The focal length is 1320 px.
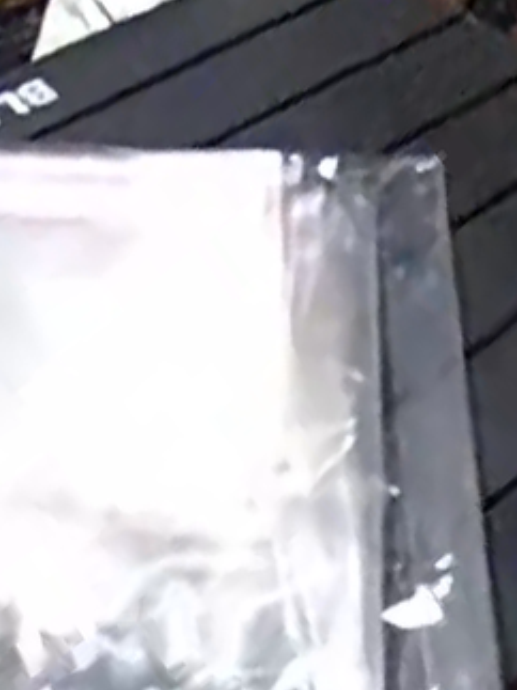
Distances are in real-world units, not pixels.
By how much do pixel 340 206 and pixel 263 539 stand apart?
183 millimetres

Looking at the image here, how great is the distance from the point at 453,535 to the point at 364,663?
0.064 meters

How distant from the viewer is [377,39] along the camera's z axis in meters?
0.706

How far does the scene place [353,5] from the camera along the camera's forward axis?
71.5 cm

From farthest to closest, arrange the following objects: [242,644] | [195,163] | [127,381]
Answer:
[195,163], [127,381], [242,644]

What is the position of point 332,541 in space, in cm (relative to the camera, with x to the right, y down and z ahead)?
(2.7, 7.2, 48.4)

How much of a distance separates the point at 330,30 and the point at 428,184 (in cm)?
13.5

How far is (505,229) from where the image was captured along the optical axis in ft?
2.006

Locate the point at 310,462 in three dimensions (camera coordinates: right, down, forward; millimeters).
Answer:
(20, 44, 501)

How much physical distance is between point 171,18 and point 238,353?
10.57 inches

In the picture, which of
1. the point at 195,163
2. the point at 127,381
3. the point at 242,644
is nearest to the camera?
the point at 242,644

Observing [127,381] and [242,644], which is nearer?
[242,644]

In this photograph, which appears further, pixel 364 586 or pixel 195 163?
pixel 195 163

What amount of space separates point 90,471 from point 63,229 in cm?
13.4

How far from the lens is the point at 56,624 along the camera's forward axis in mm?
451

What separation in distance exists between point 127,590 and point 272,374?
11.2cm

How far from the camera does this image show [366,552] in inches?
18.94

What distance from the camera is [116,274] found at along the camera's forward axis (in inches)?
22.26

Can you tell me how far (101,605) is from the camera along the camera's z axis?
1.497 feet

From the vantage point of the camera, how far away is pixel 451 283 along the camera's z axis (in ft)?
1.894

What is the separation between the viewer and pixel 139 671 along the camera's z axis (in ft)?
1.451

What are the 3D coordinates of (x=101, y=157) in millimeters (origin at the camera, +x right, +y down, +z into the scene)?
(-75, -89, 621)
